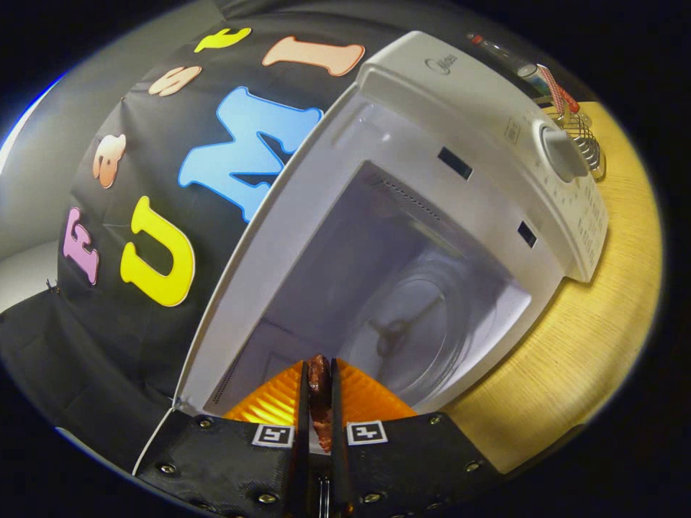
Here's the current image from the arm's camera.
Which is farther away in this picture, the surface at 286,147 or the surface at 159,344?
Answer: It would be the surface at 159,344.
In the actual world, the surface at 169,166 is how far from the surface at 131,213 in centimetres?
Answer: My estimate is 22.4 cm.
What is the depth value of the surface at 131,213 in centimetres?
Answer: Its depth is about 49.8 cm.
